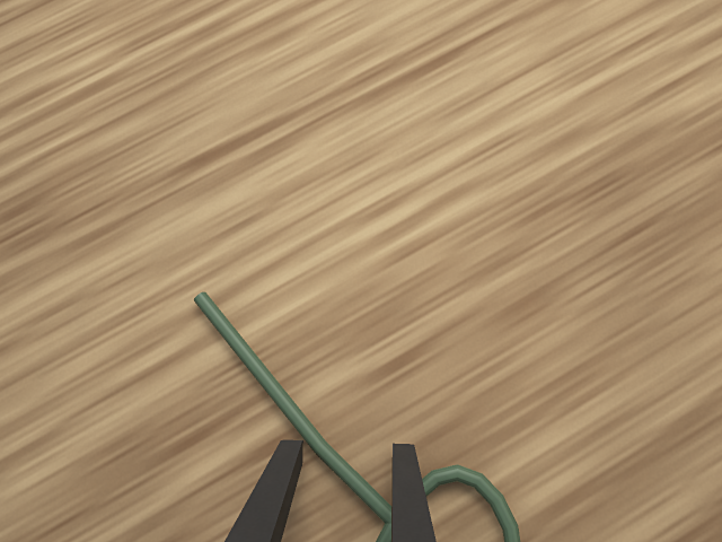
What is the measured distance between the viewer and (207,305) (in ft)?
0.606

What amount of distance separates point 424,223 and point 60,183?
121mm

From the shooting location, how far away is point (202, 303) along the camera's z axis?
7.28 inches

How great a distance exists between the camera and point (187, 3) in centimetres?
22.2

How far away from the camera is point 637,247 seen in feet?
0.595

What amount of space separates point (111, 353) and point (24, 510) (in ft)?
0.158

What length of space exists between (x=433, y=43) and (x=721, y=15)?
9.7 centimetres

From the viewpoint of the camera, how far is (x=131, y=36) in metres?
0.220

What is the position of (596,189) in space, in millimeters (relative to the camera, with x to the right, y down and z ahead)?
(74, -26, 188)

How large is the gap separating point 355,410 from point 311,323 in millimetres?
29

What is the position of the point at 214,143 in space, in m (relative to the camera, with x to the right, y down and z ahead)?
(-0.048, -0.042, 0.205)

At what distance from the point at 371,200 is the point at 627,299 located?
83 millimetres

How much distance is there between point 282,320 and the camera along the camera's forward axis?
0.186 m

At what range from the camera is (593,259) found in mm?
182

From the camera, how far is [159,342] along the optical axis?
187mm

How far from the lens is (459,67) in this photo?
20.5 cm

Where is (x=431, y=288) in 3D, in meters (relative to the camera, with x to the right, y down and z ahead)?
(0.021, 0.005, 0.184)
